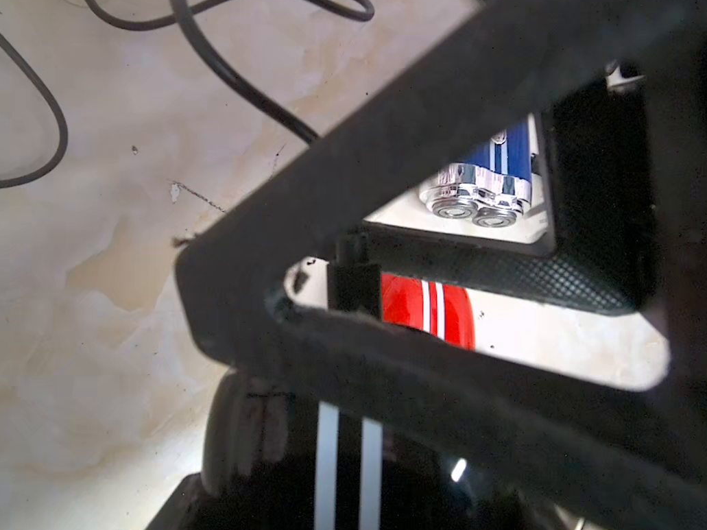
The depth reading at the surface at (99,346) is 16.4 centimeters.
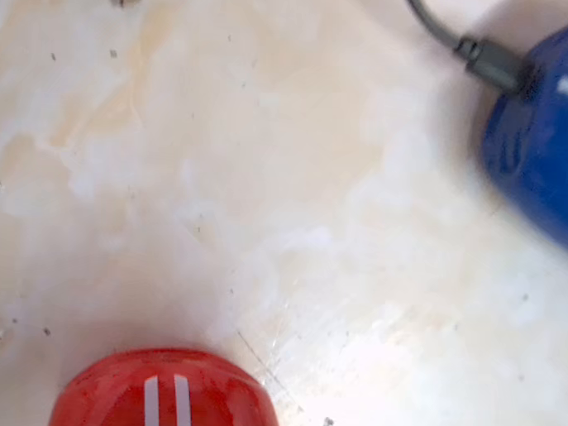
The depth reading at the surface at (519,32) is 17.6 centimeters.
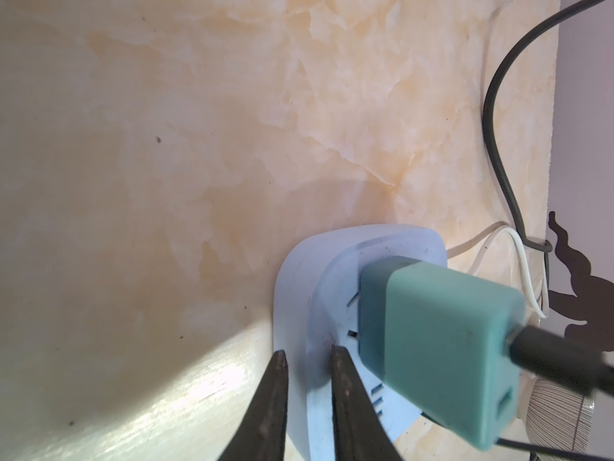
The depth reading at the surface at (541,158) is 31.3 centimeters.
